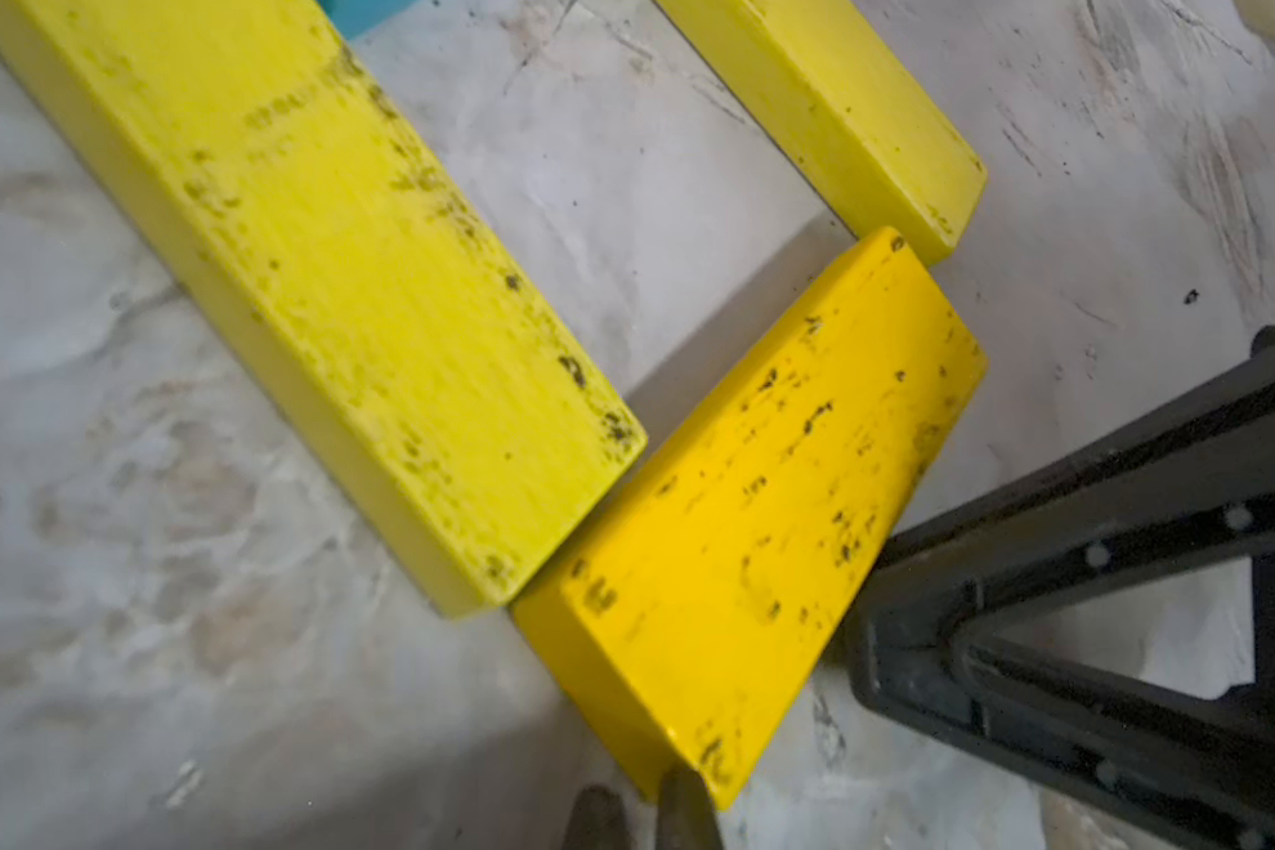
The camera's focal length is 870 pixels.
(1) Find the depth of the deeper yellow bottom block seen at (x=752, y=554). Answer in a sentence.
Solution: The deeper yellow bottom block seen at (x=752, y=554) sits 0.11 metres from the camera.
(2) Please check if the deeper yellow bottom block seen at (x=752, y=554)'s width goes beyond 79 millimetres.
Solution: no
